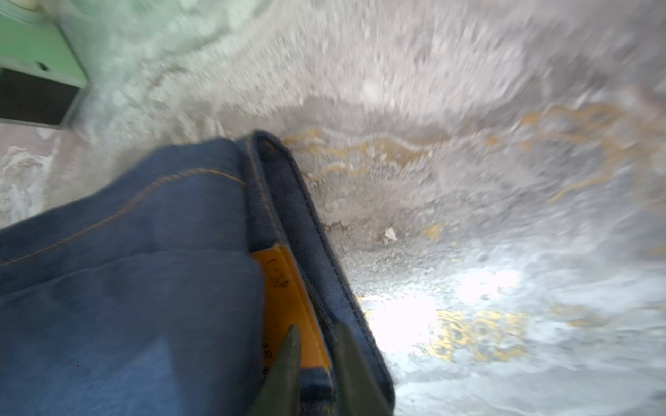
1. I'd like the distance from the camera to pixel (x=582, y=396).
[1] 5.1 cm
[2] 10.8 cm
[2] 10.8 cm
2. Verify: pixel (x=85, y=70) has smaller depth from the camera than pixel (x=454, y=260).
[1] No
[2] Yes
[1] No
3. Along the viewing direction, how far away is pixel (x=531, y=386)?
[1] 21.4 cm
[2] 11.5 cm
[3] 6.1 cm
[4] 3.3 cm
[2] 11.5 cm
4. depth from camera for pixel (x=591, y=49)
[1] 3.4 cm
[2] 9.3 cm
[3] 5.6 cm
[2] 9.3 cm
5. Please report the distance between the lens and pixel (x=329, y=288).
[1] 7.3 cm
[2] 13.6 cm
[2] 13.6 cm
